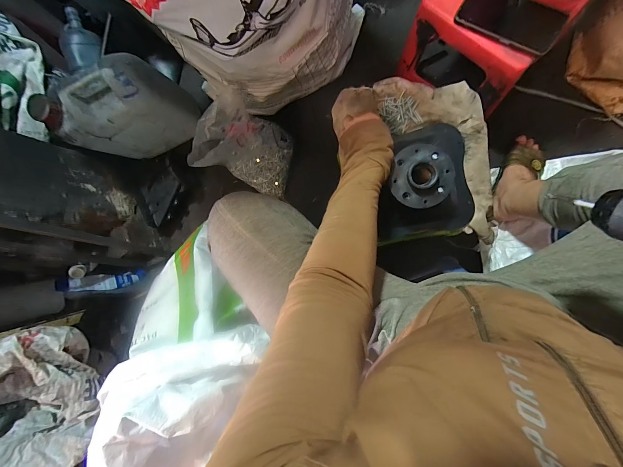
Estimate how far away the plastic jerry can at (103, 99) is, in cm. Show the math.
Edge pixels: (27, 109), (200, 109)
True span ≈ 42.7 cm
Span in the image = 200 - 27 = 173 px
Focal length ≈ 280 px
Distance = focal length × true span / span in the image = 280 × 42.7 / 173 = 69.1 cm
